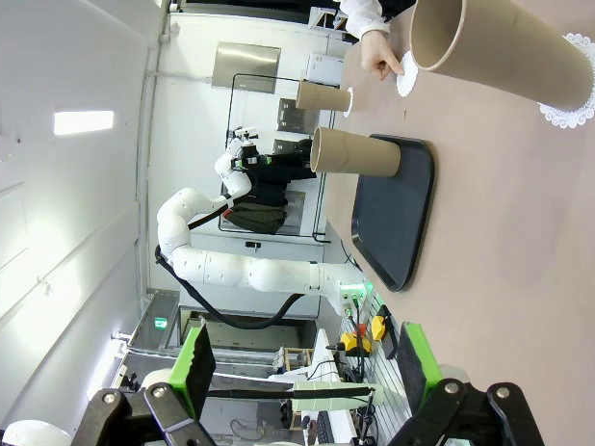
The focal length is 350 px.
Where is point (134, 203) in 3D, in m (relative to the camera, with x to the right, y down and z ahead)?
(-1.926, -0.238, 3.819)

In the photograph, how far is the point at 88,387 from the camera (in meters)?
2.675

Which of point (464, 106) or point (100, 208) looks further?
point (100, 208)

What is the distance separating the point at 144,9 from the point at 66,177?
2239 millimetres

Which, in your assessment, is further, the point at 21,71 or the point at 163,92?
the point at 163,92

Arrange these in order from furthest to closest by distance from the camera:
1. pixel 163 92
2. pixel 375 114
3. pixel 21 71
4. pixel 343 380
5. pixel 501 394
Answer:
pixel 163 92
pixel 21 71
pixel 343 380
pixel 375 114
pixel 501 394

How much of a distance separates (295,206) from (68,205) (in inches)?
112.56

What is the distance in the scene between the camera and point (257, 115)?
416.0cm

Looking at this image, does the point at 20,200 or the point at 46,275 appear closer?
the point at 20,200

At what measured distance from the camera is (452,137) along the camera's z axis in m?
0.460

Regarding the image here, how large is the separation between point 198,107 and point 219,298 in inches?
97.52

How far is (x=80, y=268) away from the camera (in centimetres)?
259.1

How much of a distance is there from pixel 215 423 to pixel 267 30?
5.030m

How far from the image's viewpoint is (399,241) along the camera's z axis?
0.612 metres

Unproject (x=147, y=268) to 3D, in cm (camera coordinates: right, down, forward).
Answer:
(-207.1, 61.5, 450.2)

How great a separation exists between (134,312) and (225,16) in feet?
12.899

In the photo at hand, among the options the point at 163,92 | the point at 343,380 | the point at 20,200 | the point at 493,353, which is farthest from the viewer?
the point at 163,92

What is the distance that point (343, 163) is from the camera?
61.2 cm

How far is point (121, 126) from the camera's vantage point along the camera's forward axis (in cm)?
324.3

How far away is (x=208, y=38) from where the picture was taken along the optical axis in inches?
151.54

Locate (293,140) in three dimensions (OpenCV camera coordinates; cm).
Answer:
(-5.4, -103.3, 427.5)

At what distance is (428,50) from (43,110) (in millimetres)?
2528

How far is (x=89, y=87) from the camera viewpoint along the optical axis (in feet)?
7.942
